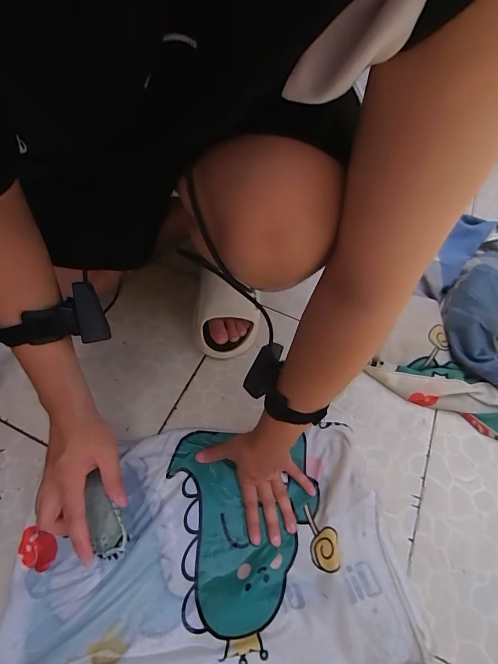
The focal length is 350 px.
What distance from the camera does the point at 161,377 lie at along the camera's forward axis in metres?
0.589

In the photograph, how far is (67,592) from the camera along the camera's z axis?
1.334ft

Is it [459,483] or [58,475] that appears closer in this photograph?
[58,475]

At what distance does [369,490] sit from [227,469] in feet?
0.680

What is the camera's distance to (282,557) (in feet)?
1.498

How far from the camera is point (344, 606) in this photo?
0.422 metres

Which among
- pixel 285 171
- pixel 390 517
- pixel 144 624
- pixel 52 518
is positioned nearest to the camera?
pixel 285 171

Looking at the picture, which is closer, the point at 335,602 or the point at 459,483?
the point at 335,602

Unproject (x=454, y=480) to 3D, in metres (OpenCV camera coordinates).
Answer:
(0.311, 0.227, 0.534)

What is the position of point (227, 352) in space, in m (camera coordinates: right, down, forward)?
(-0.039, 0.037, 0.606)

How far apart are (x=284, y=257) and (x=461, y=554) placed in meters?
0.503

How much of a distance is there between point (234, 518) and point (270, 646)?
14.8 centimetres

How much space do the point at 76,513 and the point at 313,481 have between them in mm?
327

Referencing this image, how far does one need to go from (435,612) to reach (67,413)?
52.8cm

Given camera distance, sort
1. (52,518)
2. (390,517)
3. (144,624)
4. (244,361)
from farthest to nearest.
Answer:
(244,361)
(390,517)
(144,624)
(52,518)

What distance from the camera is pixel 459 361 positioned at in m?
0.615

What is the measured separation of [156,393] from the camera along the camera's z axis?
570 millimetres

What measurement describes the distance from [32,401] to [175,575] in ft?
1.126

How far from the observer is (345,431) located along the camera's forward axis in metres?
0.552

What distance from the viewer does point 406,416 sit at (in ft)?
1.938

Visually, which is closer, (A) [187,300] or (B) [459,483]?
(B) [459,483]

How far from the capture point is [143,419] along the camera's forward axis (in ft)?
1.777

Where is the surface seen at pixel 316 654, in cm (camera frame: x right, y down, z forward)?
(8.1, 39.0, 40.2)
